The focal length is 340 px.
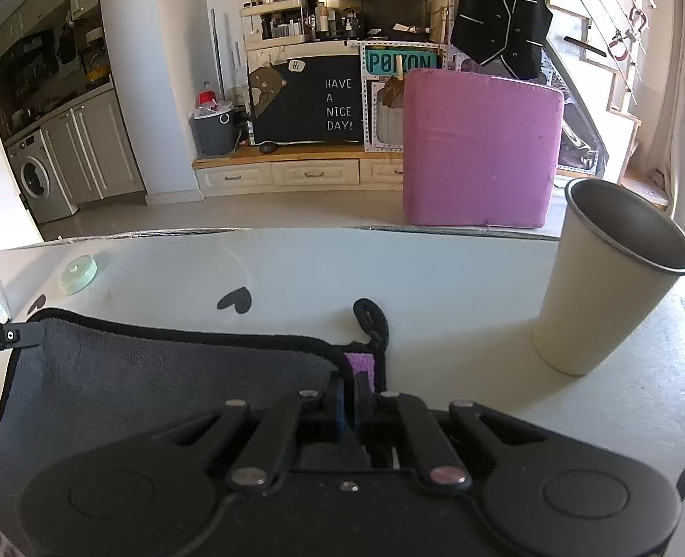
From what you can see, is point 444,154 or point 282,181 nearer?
point 444,154

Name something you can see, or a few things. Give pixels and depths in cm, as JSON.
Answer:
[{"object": "towel", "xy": [161, 370], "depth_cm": 18.8}, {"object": "tall cream cup", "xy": [617, 275], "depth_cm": 11.5}, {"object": "pink ottoman", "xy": [480, 147], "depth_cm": 132.4}]

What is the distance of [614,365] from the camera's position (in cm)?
17.3

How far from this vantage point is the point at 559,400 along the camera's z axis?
0.163 metres

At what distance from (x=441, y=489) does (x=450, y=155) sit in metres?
1.506

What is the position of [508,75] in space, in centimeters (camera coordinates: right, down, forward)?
(76.2, -95.7, 123.1)

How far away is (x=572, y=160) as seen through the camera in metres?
1.515

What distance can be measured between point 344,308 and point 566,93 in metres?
1.805

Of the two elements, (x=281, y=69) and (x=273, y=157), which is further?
(x=273, y=157)

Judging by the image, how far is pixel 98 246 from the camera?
32.1 centimetres

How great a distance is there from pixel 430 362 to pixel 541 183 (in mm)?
1591

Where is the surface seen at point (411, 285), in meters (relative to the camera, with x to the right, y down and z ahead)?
(0.050, 0.005, 0.242)

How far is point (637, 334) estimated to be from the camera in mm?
188

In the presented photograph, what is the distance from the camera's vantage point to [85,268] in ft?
0.898

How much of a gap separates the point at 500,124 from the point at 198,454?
5.137 feet

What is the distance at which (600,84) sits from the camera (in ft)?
3.785

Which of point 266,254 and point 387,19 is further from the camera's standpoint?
point 387,19

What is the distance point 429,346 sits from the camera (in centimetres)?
20.2
